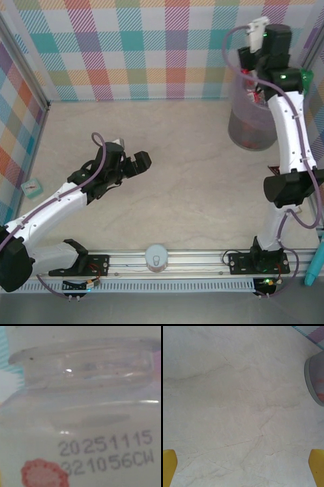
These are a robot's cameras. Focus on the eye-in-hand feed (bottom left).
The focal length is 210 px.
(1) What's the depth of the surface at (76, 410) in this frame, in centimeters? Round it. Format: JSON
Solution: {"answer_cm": 6}
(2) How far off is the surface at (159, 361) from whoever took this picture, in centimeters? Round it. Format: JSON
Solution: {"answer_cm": 32}
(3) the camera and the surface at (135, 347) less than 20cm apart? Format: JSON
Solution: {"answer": true}
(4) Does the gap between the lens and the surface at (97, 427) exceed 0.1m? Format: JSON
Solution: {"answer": false}
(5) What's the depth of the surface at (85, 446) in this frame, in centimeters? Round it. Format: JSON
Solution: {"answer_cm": 5}
